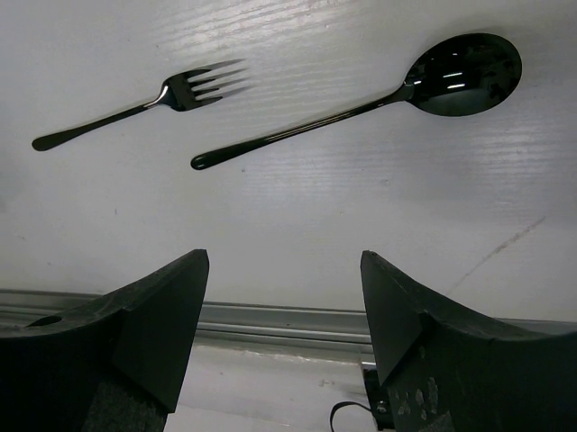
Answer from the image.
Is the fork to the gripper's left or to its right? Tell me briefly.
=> Left for the fork.
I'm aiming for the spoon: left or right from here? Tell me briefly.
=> Right, judging by the image.
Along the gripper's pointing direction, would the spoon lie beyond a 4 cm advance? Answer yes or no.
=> Yes.
